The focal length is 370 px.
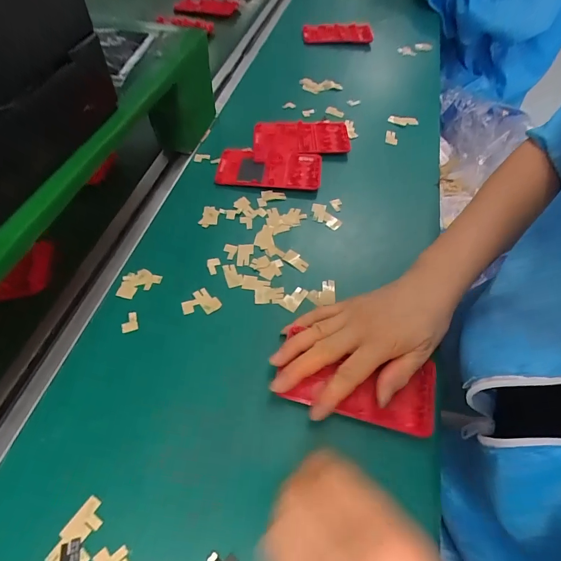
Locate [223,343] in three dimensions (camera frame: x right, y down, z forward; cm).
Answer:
(-5.0, 5.4, 31.8)

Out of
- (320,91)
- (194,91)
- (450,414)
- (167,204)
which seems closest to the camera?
(450,414)

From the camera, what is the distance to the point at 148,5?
806 mm

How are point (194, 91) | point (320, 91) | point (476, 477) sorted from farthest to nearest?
point (320, 91) > point (194, 91) > point (476, 477)

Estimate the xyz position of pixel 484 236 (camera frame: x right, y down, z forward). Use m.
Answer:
(0.175, -0.038, 0.314)

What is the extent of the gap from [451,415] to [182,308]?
256 millimetres

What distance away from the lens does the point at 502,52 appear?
2.503 ft

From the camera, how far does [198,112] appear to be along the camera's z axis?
458 mm

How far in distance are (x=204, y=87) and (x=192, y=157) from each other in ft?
0.286

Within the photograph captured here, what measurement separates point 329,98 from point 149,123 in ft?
0.943

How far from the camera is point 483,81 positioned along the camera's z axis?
0.806m

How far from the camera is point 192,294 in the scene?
1.121 feet

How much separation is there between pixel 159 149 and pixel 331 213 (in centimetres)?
23.3

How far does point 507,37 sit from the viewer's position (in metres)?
0.731

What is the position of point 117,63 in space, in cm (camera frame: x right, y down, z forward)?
(-16.1, -21.4, 36.2)

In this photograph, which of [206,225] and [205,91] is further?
[205,91]

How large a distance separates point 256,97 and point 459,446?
70.5 centimetres

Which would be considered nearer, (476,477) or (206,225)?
(476,477)

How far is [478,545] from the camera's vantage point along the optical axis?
0.236 meters

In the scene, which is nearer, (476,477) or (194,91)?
(476,477)

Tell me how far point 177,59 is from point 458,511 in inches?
19.90

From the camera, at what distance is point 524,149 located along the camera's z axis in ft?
1.134

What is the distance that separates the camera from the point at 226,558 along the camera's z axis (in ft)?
0.756
